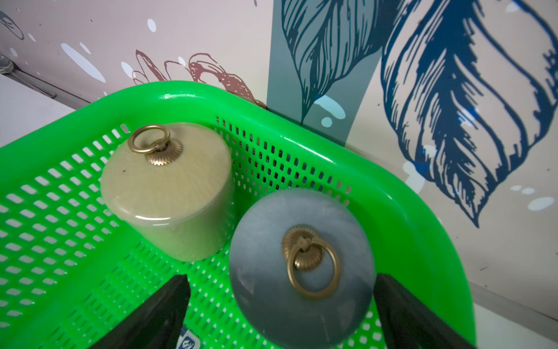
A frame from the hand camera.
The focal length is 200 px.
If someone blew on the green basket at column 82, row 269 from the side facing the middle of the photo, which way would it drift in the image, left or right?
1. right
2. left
2.

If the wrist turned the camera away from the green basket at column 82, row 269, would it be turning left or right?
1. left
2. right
2.

